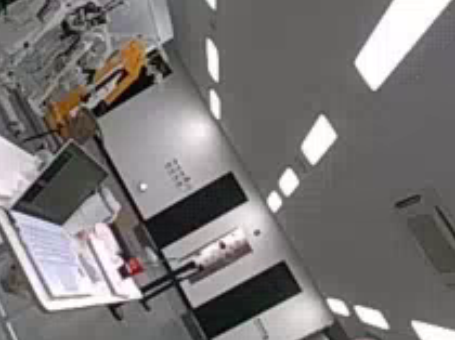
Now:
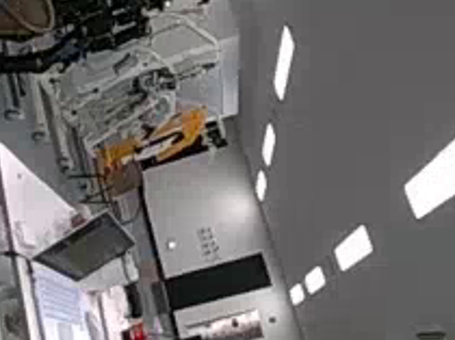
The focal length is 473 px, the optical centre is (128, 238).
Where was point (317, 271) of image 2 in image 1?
[289, 173]
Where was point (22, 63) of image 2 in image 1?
out of view
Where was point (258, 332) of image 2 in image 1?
[247, 248]
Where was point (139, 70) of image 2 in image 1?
[64, 12]
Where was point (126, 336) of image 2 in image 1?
[123, 271]
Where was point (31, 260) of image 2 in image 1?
[10, 210]
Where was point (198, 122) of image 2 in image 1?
[138, 54]
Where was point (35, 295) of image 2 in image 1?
[24, 243]
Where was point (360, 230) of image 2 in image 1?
[321, 119]
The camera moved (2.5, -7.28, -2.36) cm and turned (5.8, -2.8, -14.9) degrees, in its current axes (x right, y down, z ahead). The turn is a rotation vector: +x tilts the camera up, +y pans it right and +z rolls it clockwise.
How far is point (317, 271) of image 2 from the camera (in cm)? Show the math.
Match in image 1: (289, 173)
Lens distortion: small
Corrected for the turn = (289, 173) rotated by (-5.8, 2.8, 14.9) degrees = (320, 267)
Shift in y = 267 − 271 = -4 px, too small to triangulate
Depth by eye ≈ 686.3 cm
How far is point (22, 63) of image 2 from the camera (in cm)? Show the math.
Match in image 1: out of view, so can't triangulate
Depth by eye ≈ 330.9 cm
